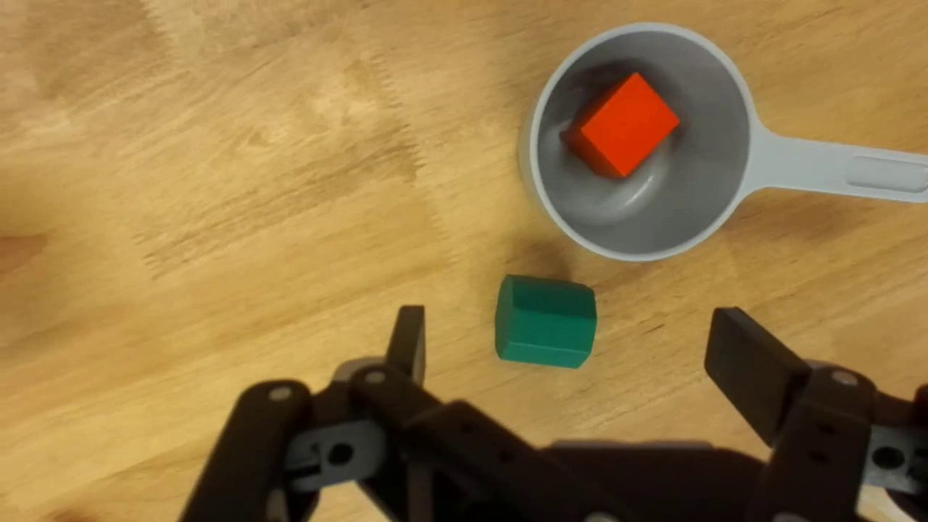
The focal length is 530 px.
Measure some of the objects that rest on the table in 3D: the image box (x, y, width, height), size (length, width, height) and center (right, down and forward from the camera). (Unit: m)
1. green hexagonal block: [495, 275, 102, 93], [0.040, 0.036, 0.038], [0.035, 0.025, 0.245] m

